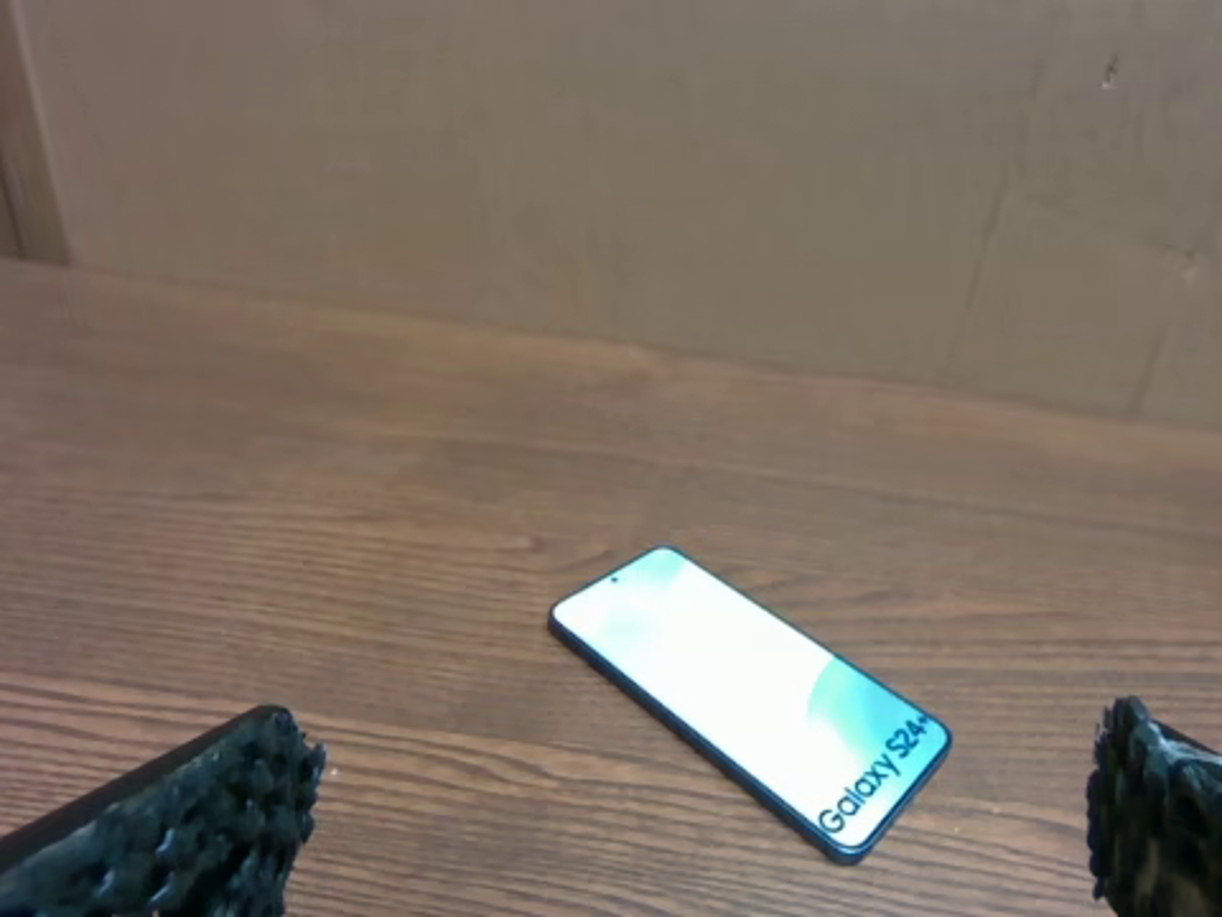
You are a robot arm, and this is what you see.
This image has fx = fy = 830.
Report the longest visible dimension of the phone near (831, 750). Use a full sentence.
The span of the phone near (831, 750) along its longest direction is 15.7 centimeters.
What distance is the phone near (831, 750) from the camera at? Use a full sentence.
The camera sees the phone near (831, 750) at a depth of 30.2 centimeters.
